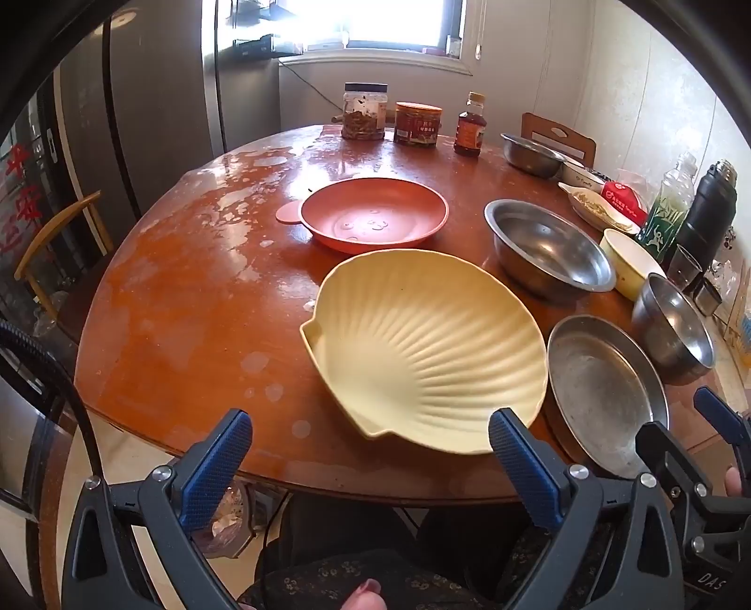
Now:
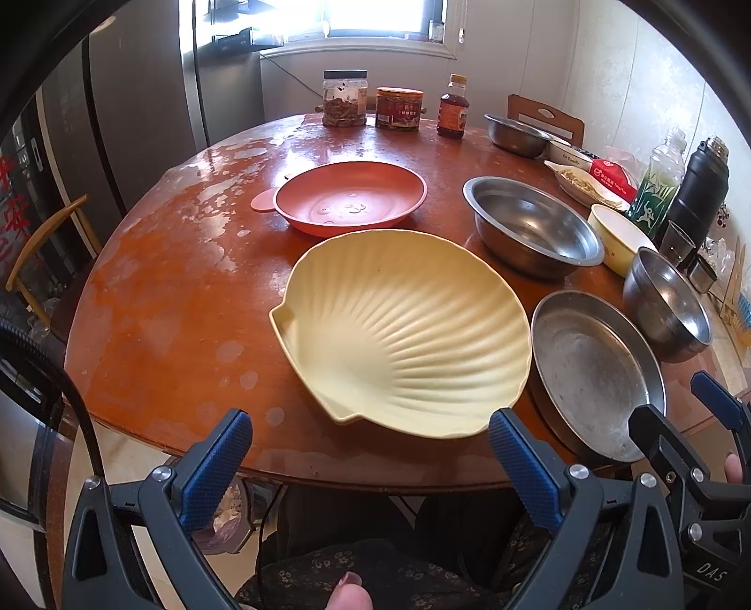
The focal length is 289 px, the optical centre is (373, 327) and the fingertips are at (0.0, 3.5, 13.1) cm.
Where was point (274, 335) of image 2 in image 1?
[303, 349]
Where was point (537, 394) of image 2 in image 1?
[551, 414]
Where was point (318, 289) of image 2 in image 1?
[345, 305]
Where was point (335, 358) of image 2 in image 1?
[363, 375]
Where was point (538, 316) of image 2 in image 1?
[553, 339]
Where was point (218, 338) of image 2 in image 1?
[242, 348]
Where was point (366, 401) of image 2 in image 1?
[395, 418]
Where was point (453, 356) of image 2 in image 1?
[474, 376]
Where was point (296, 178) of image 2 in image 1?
[320, 191]
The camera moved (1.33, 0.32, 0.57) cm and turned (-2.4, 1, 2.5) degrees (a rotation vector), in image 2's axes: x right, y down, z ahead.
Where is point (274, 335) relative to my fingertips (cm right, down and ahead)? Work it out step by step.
Same point in image 1: (303, 349)
Lens distortion: too large to triangulate
Depth ≈ 17.5 cm
Right of the camera ≈ -6.3 cm
Down from the camera ≈ 0.5 cm
Offset = (right, down, depth) - fingertips = (-6.3, 0.5, 17.5) - (0.0, 3.5, 13.1) = (-6.3, -3.0, 4.4) cm
Between the fingers? no
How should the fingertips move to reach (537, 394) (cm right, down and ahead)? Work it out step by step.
Same point in image 1: (551, 414)
Lens distortion: too large to triangulate
Depth ≈ 14.4 cm
Right of the camera ≈ 9.5 cm
Down from the camera ≈ 3.9 cm
Offset = (right, down, depth) - fingertips = (9.5, 3.9, 14.4) - (0.0, 3.5, 13.1) = (9.5, 0.4, 1.3) cm
Between the fingers? no
